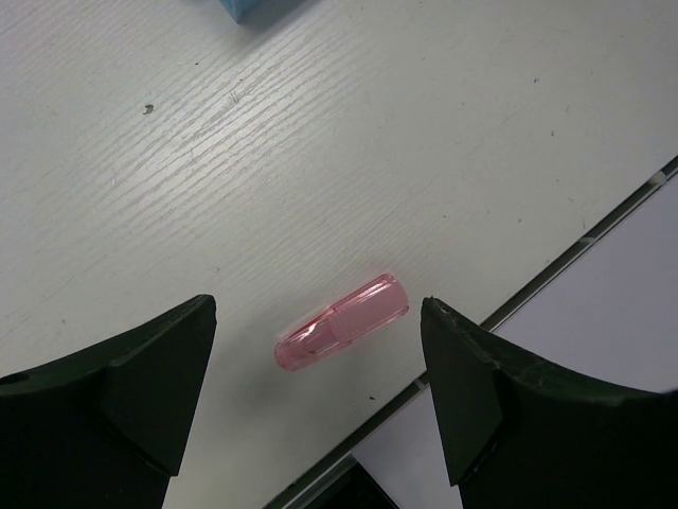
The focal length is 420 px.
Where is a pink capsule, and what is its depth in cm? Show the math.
Pixel: (373, 306)
Edges: (278, 360), (403, 288)
Size in the image = √((403 - 278)² + (360 - 288)²) = 144 px
Actual size ≈ 8.5 cm
Depth = focal length · actual size / size in the image = 420 · 8.5 / 144 = 24.8 cm
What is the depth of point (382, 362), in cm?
26.1
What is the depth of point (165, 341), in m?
0.107
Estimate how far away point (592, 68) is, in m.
0.266
